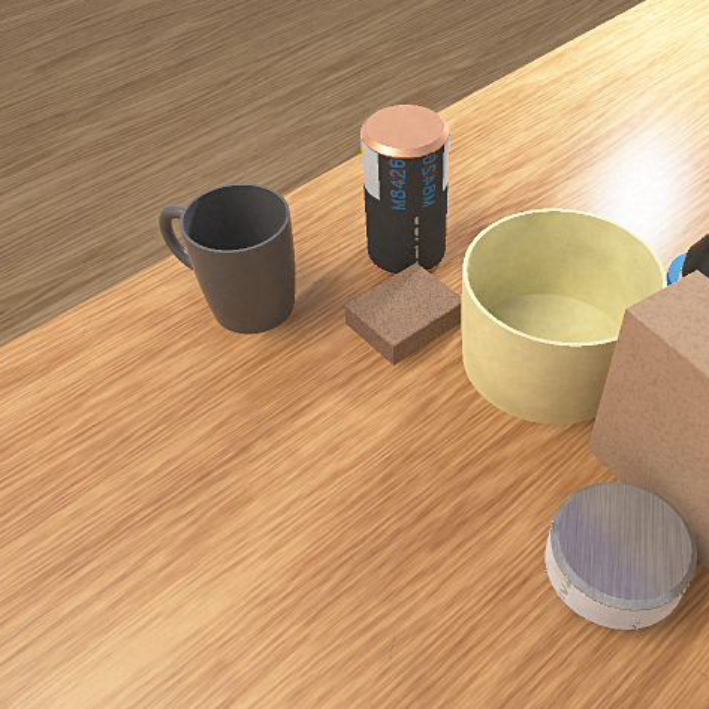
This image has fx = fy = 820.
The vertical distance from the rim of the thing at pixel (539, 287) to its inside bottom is 80 mm.
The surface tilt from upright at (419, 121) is 90°.
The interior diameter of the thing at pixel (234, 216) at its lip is 74 mm.
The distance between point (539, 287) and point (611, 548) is 246 mm.
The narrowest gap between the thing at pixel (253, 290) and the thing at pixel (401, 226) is 65 mm.
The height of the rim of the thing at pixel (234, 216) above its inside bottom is 82 mm.
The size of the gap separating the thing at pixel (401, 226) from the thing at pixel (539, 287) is 59 mm.
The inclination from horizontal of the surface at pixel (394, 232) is 90°.
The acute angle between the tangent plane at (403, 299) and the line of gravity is 90°.
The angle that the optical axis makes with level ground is 48°.
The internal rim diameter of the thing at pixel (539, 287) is 131 mm.
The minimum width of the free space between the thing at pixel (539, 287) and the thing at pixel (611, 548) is 68 mm.
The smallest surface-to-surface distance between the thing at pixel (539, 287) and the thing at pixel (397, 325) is 6 mm.
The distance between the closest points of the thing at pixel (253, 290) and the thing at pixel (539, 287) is 130 mm.
